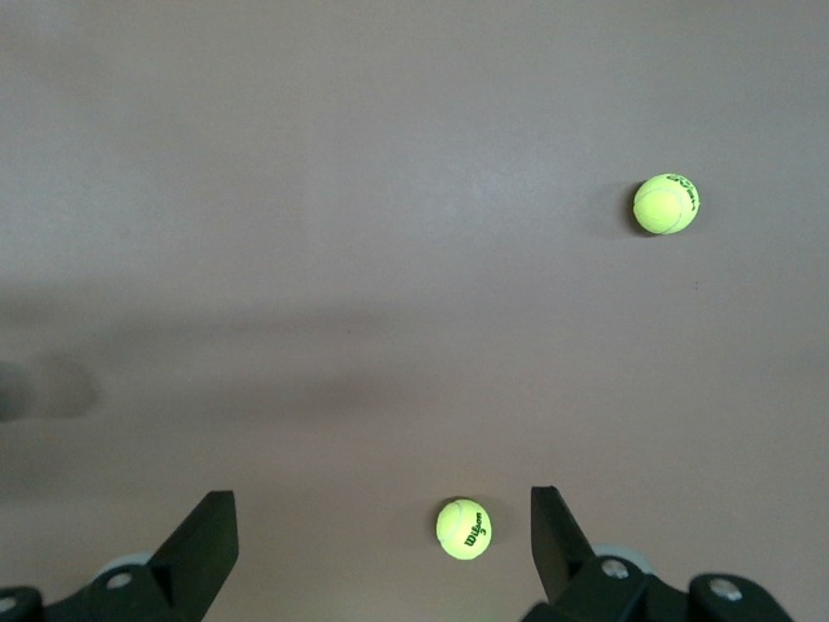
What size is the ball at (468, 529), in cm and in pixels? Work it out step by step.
Actual span ≈ 6.8 cm
Edge pixels: (435, 529), (491, 529)
Span in pixels = 491 - 435 = 56 px
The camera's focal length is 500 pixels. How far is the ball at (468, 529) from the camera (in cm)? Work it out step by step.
Distance from the camera = focal length * actual span / span in pixels = 500 * 6.8 / 56 = 60.7 cm
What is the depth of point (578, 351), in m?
0.623
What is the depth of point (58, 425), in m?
0.625
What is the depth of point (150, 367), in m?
0.616
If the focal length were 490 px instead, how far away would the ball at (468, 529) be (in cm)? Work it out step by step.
Distance from the camera = focal length * actual span / span in pixels = 490 * 6.8 / 56 = 59.5 cm
